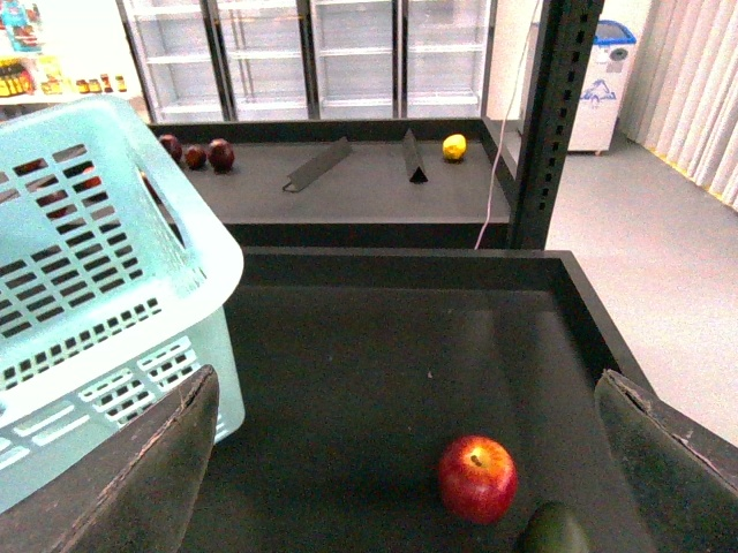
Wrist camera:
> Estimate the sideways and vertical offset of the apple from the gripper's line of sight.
I'd say 9.5 cm right and 31.6 cm down.
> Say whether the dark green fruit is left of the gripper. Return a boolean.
False
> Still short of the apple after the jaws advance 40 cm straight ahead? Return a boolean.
False
